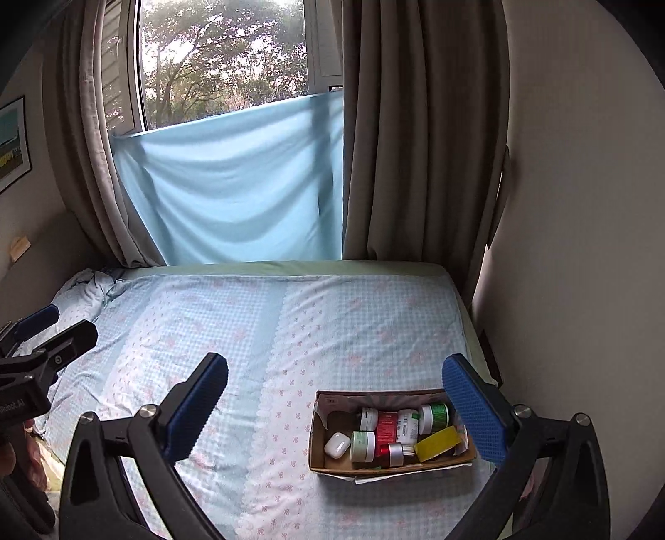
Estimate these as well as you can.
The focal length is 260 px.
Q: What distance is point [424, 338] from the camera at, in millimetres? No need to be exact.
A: 649 millimetres.
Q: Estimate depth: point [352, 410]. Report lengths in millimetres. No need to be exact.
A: 506 millimetres.
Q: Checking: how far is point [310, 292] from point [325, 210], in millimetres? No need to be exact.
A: 392 millimetres.
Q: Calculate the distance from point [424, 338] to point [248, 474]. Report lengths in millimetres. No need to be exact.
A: 560 millimetres.
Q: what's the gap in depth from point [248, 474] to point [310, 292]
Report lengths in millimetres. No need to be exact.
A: 435 millimetres.
